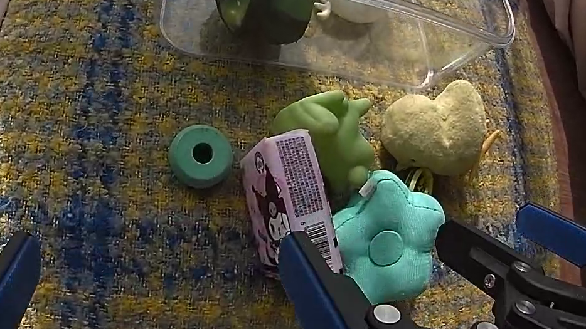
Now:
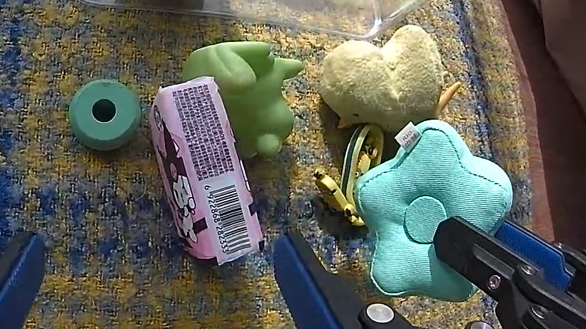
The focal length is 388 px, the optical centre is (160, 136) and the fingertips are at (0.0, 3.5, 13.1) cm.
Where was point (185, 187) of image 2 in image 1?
[284, 223]
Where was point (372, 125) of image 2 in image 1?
[424, 168]
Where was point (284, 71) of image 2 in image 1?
[355, 121]
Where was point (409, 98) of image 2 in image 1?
[457, 146]
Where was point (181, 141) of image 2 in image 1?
[283, 184]
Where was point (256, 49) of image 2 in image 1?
[333, 102]
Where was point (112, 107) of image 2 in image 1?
[210, 150]
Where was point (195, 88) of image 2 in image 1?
[293, 139]
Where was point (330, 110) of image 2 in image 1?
[390, 155]
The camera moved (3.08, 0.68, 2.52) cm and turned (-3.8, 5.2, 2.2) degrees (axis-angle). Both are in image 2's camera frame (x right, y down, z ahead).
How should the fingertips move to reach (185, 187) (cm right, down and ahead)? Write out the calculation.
Same point in image 1: (284, 223)
Lens distortion: too large to triangulate
Depth by eye ≈ 14.8 cm
Right of the camera = (x - centre x) * depth / focal length = (185 - 160) * 14.8 / 388 = 1.0 cm
Down from the camera = (y - centre y) * depth / focal length = (187 - 136) * 14.8 / 388 = 1.9 cm
Offset = (right, down, depth) - fingertips = (1.0, 1.9, 14.8) - (0.0, 3.5, 13.1) = (1.0, -1.6, 1.7) cm
Between the fingers? no
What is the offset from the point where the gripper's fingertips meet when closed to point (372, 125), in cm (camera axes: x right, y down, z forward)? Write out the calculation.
Same point in image 1: (424, 168)
Lens distortion: too large to triangulate
Depth by eye ≈ 20.3 cm
Right of the camera ≈ 12.4 cm
Down from the camera ≈ -0.7 cm
Offset = (right, down, depth) - fingertips = (12.4, -0.7, 20.3) - (0.0, 3.5, 13.1) = (12.4, -4.2, 7.2) cm
Between the fingers? no
